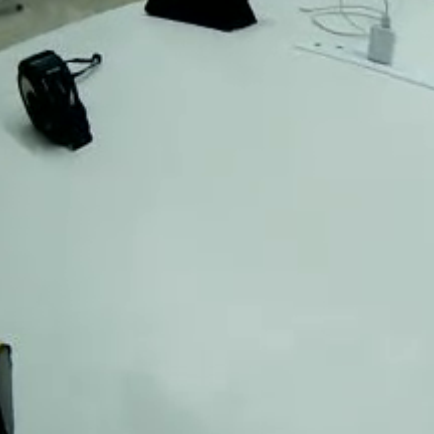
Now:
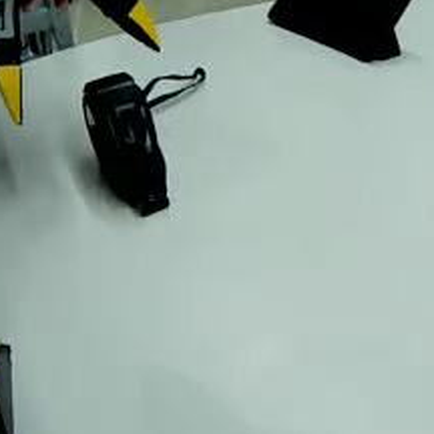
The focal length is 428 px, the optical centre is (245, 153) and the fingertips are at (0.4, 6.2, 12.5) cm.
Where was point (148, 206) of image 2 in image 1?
[77, 142]
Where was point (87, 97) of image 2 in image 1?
[22, 71]
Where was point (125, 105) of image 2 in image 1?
[53, 69]
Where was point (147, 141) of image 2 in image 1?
[71, 96]
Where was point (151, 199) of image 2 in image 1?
[79, 135]
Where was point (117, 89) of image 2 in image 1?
[44, 60]
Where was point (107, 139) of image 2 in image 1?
[42, 99]
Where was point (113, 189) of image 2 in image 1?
[49, 138]
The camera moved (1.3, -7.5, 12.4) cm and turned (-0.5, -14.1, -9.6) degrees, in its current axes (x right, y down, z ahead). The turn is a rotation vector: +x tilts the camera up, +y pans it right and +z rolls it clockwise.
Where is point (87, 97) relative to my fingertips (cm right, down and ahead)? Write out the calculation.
Same point in image 1: (22, 71)
Lens distortion: too large to triangulate
Depth ≈ 31.8 cm
Right of the camera ≈ -12.4 cm
Down from the camera ≈ -4.4 cm
From the fingertips = (right, down, depth) - fingertips = (-12.4, -4.4, 31.8) - (0.4, 6.2, 12.5) = (-12.8, -10.6, 19.3) cm
Is that point where the fingertips would close? no
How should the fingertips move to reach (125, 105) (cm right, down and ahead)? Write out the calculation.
Same point in image 1: (53, 69)
Lens distortion: too large to triangulate
Depth ≈ 30.3 cm
Right of the camera ≈ -8.7 cm
Down from the camera ≈ -3.5 cm
From the fingertips = (right, down, depth) - fingertips = (-8.7, -3.5, 30.3) - (0.4, 6.2, 12.5) = (-9.1, -9.7, 17.8) cm
Is that point where the fingertips would close? no
